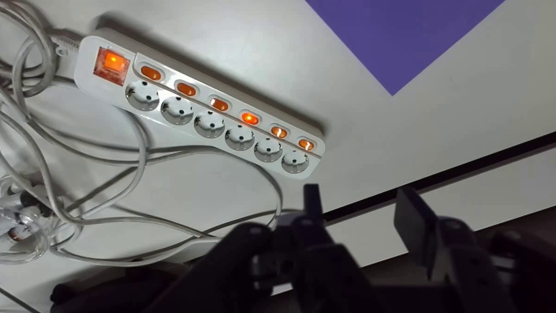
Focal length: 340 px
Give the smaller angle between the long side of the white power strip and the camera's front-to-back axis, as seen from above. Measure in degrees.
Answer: about 60 degrees
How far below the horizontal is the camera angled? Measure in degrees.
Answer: about 57 degrees
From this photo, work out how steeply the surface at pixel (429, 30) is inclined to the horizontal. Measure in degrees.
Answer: about 1 degree
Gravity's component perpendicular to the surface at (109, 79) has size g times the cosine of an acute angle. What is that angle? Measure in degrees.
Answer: about 6 degrees
